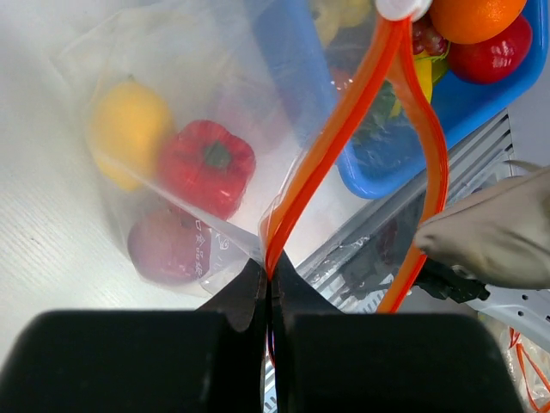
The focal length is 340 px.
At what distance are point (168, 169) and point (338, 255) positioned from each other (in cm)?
26.7

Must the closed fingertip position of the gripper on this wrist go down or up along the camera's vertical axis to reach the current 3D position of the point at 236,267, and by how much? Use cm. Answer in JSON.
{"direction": "down", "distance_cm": 4.2}

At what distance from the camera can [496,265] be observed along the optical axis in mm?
126

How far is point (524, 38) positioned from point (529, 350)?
20.70 inches

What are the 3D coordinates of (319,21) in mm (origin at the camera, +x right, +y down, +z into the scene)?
(36, -158, 281)

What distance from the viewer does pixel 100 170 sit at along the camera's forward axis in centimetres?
30.4

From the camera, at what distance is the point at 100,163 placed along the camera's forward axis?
0.30 meters

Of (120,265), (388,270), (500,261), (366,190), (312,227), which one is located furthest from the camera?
(388,270)

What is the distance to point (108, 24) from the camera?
0.28 metres

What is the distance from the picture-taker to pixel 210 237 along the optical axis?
334 mm

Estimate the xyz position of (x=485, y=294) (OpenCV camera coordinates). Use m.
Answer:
(0.236, 0.096, 0.373)

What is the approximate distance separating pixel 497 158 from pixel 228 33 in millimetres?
516

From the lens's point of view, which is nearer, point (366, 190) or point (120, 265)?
point (366, 190)

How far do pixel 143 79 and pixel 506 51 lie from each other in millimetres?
360

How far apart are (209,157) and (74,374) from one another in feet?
0.98

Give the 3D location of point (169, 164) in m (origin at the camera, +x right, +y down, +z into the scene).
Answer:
(-0.096, -0.040, 0.301)

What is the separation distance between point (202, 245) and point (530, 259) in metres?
0.27

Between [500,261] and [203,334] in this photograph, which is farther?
[500,261]

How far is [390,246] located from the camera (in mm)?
492

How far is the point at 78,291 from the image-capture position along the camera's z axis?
32.1cm

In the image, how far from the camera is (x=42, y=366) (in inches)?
1.16

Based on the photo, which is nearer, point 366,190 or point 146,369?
point 146,369

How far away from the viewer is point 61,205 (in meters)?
0.30

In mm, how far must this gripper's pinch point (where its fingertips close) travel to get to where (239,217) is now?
220

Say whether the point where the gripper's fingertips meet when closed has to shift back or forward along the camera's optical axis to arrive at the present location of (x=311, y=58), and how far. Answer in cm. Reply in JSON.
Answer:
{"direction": "forward", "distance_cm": 9.7}

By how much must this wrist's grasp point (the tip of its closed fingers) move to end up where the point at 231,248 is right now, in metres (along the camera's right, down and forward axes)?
(-0.045, 0.021, 0.202)

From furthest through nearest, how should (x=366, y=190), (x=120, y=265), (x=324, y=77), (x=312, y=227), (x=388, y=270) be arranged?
(x=388, y=270) → (x=312, y=227) → (x=120, y=265) → (x=366, y=190) → (x=324, y=77)
